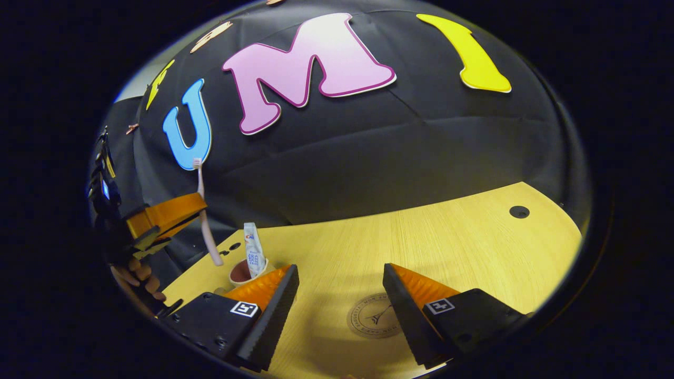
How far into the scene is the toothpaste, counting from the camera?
22.7 centimetres
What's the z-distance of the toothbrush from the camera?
16.6 centimetres
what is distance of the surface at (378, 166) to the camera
35.3 centimetres
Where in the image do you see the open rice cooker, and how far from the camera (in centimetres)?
not in view
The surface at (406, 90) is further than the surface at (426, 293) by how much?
16.3 centimetres
